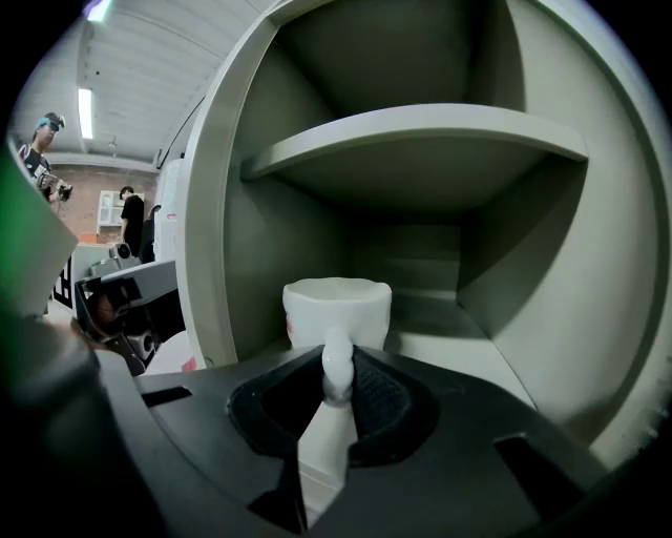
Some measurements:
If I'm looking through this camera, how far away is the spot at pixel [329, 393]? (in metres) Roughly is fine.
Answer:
0.10 m.
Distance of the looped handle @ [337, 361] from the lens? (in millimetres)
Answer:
98 mm.
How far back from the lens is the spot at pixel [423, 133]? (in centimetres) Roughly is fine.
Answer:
9 cm.
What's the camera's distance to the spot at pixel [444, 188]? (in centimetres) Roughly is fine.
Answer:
19 cm.
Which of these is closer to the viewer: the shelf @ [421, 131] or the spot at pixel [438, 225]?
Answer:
The shelf @ [421, 131].
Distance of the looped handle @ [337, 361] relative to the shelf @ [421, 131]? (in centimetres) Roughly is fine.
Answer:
18 cm.
